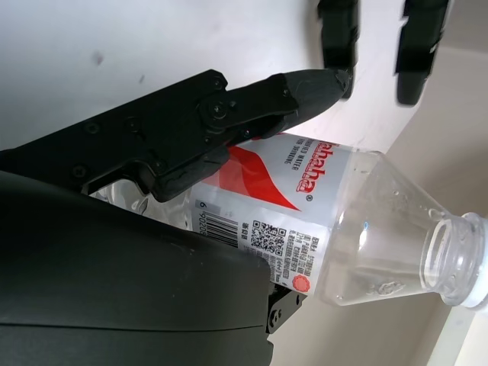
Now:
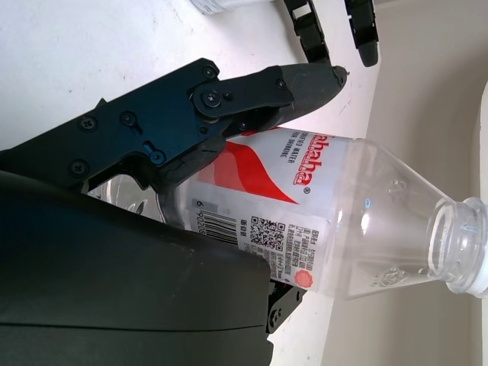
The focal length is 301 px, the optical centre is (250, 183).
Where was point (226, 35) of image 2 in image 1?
out of view
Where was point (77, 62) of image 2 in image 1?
out of view
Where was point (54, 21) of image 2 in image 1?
out of view
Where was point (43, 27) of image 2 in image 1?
out of view
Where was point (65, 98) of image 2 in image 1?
out of view
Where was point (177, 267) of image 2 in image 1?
on the gripper
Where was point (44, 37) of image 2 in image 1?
out of view
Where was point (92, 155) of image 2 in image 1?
on the gripper
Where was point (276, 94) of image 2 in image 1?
moved
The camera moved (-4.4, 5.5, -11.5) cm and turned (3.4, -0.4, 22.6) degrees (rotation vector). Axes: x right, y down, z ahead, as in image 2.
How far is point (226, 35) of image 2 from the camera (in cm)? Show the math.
Match in image 1: out of view, so can't triangulate
Depth ≈ 22.9 cm
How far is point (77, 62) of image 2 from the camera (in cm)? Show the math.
Match in image 1: out of view, so can't triangulate
Depth ≈ 14.0 cm
